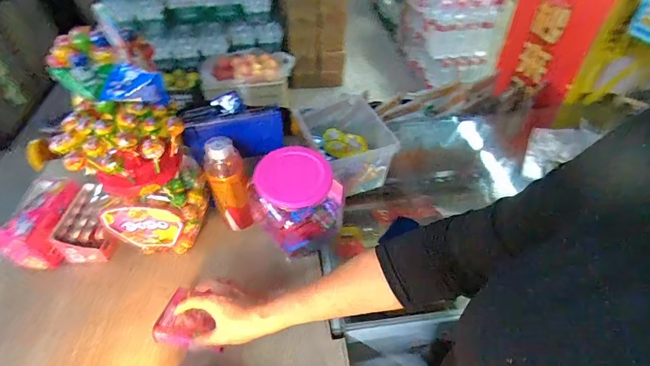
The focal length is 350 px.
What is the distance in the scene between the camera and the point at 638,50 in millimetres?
890

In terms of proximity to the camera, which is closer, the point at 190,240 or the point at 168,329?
the point at 168,329

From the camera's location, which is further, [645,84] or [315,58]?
[315,58]

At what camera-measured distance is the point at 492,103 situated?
91.4 cm

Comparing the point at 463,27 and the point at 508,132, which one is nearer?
the point at 508,132

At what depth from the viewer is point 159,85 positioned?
46.7 centimetres

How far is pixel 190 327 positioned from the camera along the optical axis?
50.5 cm

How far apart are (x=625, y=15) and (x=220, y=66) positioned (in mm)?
2026

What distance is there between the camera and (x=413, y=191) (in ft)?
3.70

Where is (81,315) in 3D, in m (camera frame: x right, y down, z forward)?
(-0.388, 0.211, 0.562)

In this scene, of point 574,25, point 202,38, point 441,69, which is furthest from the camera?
point 202,38

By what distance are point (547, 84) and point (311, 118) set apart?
62.3cm

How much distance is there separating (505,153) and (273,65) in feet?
6.25

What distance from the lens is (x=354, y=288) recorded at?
434 mm

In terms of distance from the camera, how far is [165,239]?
23.59 inches

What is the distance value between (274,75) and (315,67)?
0.35 m

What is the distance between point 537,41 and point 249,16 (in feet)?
7.27

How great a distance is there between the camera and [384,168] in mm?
703

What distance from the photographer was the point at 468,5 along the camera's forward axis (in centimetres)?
237.6

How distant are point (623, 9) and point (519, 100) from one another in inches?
10.84

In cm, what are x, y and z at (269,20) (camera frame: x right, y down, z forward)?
(-41.0, -120.3, 261.9)

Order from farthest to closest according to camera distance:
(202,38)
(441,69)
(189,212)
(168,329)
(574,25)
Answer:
(202,38) → (441,69) → (574,25) → (189,212) → (168,329)

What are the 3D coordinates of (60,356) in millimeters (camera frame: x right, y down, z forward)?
(-395, 259, 527)
